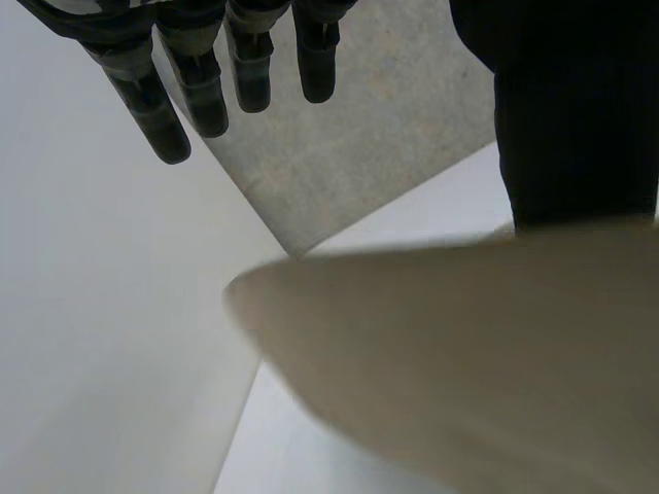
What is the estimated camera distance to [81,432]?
0.871 feet

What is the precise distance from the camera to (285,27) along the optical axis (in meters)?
0.532

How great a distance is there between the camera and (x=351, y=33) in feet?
1.738

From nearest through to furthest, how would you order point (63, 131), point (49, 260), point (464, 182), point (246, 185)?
point (49, 260)
point (63, 131)
point (464, 182)
point (246, 185)

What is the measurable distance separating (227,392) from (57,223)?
8.13 inches

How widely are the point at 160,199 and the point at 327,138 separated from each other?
0.850 feet

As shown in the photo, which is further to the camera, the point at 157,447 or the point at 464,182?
the point at 464,182

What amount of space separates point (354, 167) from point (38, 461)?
0.489 metres

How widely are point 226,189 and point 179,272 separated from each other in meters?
0.198

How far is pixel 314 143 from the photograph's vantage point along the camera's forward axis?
23.36 inches

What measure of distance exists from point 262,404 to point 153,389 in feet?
0.301

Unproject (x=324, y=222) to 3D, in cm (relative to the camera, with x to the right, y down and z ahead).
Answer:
(-0.9, -4.4, 64.2)

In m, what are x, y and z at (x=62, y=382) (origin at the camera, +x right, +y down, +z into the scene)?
(-0.181, 0.089, 0.270)

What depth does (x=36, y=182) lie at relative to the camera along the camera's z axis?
1.042 feet

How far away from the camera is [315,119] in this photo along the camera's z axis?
579mm

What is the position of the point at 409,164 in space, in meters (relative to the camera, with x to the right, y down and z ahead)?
(0.116, -0.127, 0.593)

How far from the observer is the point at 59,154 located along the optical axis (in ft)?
1.145

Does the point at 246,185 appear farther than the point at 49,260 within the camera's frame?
Yes

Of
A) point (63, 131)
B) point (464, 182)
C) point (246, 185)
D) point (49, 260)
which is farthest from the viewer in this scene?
point (246, 185)

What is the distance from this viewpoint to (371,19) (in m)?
0.520

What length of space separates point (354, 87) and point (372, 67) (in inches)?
1.37

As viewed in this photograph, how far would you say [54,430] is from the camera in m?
0.254
